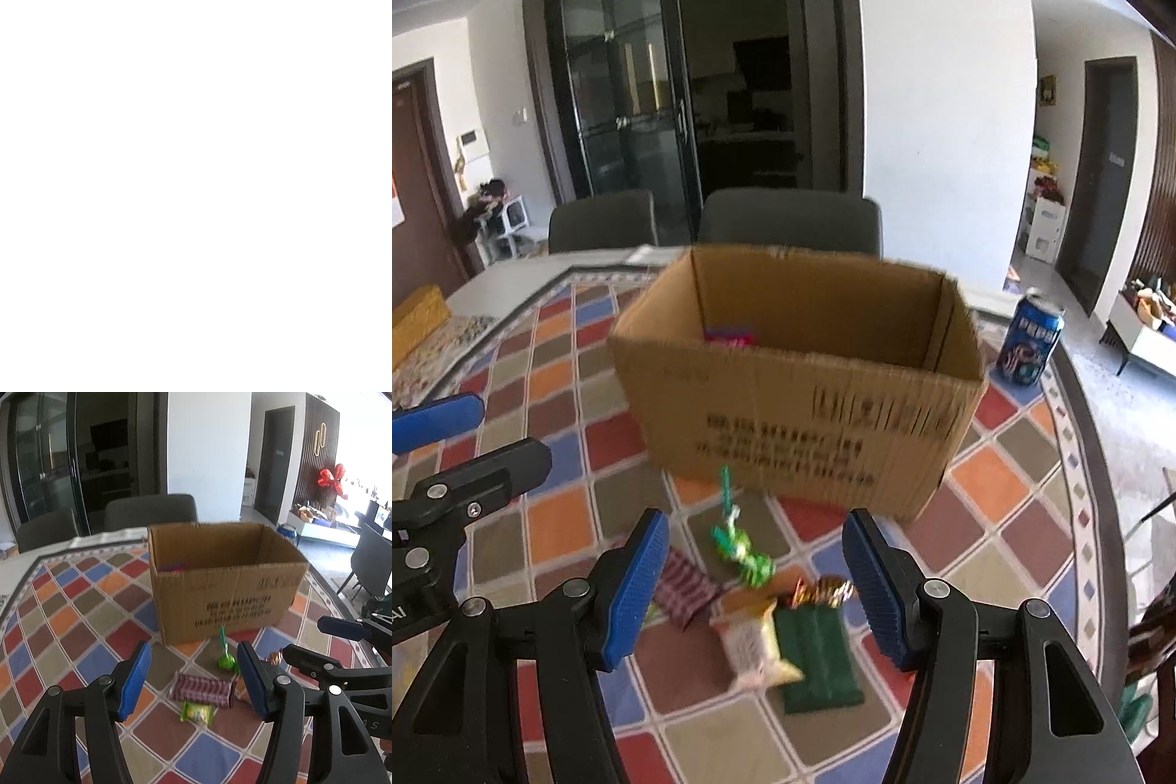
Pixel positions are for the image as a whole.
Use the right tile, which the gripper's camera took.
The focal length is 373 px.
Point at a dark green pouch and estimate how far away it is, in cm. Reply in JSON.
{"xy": [819, 659], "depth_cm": 20.2}
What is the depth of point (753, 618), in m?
0.21
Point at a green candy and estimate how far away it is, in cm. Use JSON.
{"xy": [742, 545], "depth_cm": 23.1}
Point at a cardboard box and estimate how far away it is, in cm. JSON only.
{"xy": [799, 386], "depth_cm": 19.9}
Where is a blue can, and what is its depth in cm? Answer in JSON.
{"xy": [1028, 345], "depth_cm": 32.6}
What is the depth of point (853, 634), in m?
0.22
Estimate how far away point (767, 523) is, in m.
0.29
